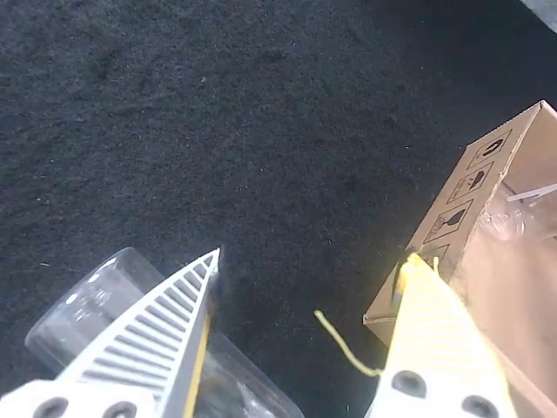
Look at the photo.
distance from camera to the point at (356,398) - 6.7 inches
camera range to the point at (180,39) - 8.1 inches
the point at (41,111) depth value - 6.6 inches
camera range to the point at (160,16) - 8.1 inches
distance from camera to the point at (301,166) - 8.0 inches
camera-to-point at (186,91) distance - 7.7 inches
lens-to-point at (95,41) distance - 7.4 inches
